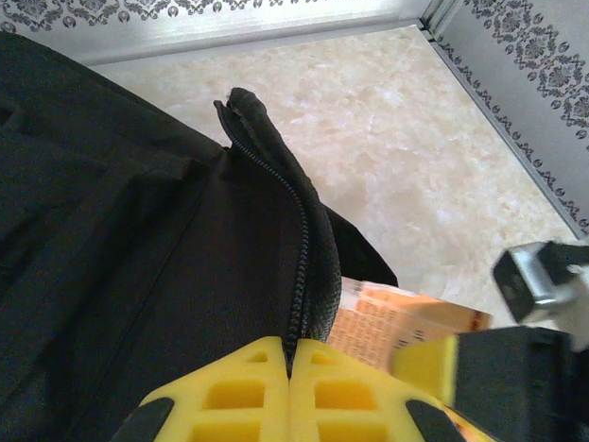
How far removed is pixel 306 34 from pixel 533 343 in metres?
0.54

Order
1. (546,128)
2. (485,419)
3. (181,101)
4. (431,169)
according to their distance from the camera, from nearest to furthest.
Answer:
(485,419) → (181,101) → (431,169) → (546,128)

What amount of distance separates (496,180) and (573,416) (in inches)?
17.36

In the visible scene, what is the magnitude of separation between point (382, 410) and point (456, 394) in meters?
0.14

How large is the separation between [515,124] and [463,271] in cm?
34.3

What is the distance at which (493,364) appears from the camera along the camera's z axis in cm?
17.8

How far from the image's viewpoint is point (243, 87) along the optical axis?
493mm

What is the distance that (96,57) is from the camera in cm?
45.8

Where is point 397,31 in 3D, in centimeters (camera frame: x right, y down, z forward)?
(17.5, -32.1, 63.2)

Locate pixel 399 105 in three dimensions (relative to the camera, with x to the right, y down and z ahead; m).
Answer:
(0.156, -0.172, 0.556)

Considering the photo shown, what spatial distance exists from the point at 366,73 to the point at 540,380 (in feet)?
1.63

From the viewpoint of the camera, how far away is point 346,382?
7.1 cm

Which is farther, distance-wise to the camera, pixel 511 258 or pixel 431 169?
pixel 431 169

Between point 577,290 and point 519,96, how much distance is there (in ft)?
1.75

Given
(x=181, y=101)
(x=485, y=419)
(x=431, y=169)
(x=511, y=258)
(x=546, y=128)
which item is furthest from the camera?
(x=546, y=128)

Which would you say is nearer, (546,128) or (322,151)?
(322,151)

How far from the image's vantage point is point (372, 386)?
69 millimetres

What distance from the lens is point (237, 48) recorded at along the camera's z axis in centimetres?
52.4

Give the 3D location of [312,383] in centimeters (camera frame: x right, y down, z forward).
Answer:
(0.3, 3.1, 6.9)

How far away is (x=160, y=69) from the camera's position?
1.543ft

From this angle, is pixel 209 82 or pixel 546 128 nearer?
pixel 209 82

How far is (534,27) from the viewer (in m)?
0.57

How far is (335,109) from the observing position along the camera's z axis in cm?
51.8
